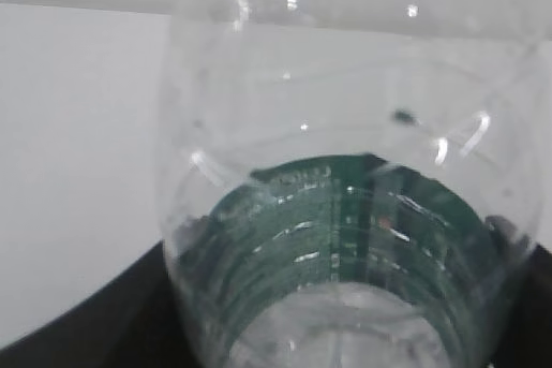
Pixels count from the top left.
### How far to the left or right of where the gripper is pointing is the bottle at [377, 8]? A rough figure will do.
3 centimeters right.

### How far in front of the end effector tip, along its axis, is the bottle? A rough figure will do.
26 centimeters.

